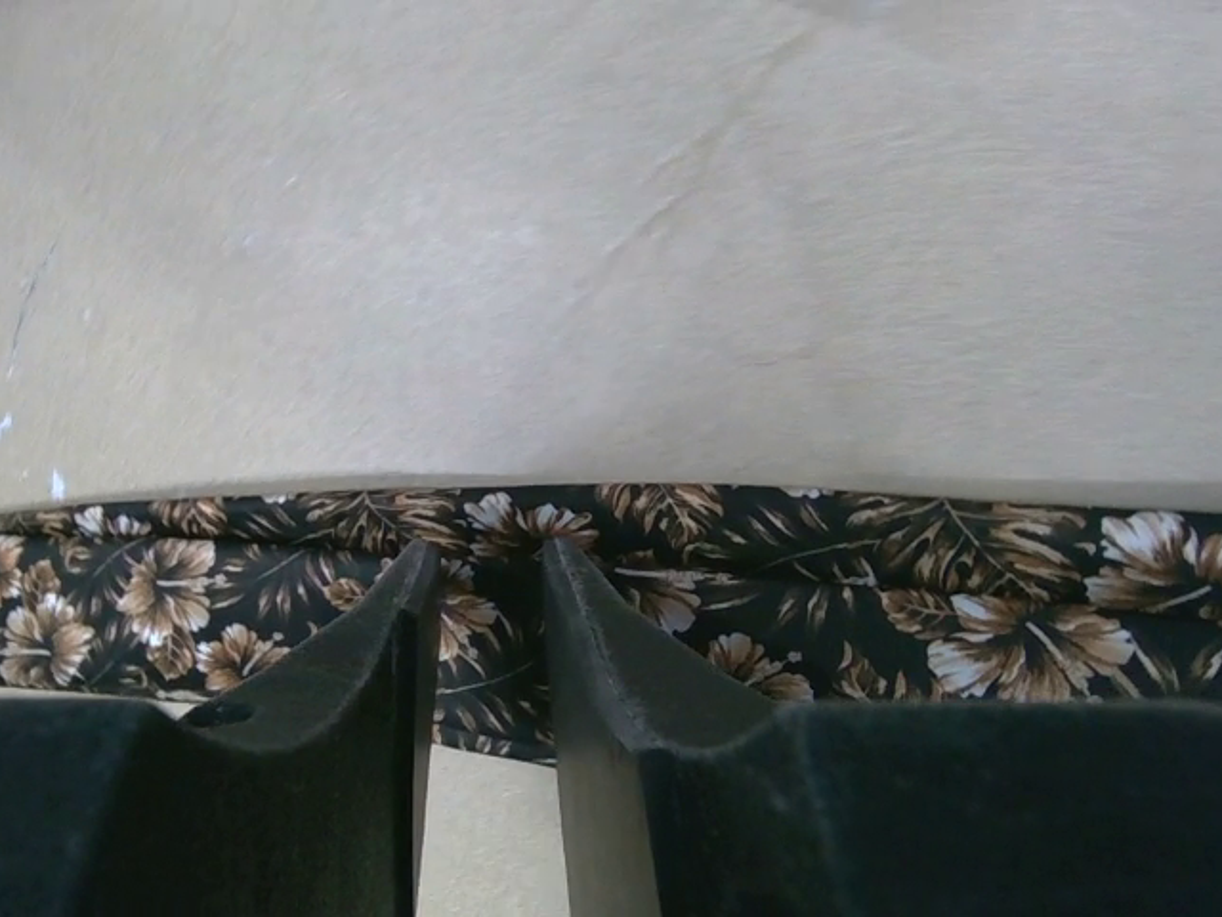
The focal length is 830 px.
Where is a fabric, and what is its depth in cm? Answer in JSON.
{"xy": [865, 597], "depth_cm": 13.1}
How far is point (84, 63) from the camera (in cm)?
17.4
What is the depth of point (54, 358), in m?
0.192
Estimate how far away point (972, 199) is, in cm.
12.1
